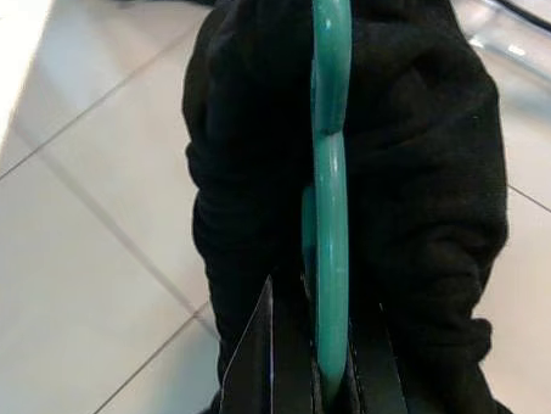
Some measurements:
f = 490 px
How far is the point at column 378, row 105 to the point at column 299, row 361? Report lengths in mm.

About 50mm.

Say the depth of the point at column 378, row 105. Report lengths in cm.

Roughly 9.3cm.

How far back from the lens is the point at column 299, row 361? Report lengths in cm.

It's roughly 7.1cm from the lens.

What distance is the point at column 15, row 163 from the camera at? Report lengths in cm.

Approximately 103.6cm.

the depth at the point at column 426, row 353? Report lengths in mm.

The point at column 426, row 353 sits about 87mm away.

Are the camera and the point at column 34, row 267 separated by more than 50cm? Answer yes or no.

yes

